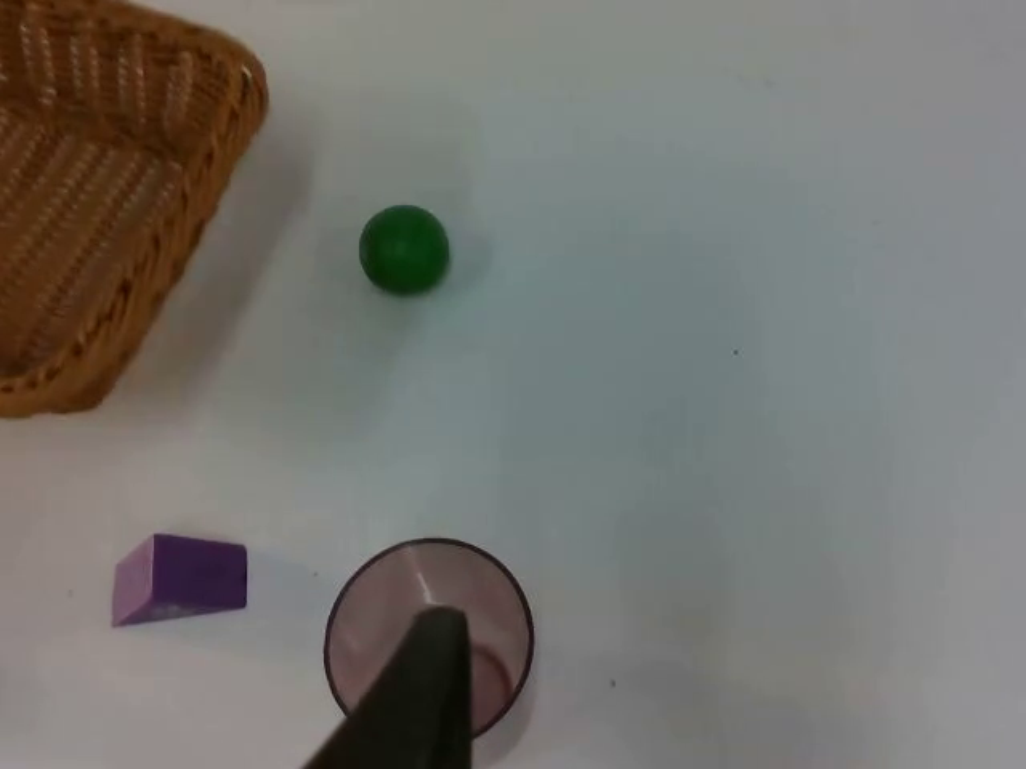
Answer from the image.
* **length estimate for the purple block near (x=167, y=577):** 2 in
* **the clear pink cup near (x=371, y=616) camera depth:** 14 in
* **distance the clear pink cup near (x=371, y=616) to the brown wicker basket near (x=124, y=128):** 13 in
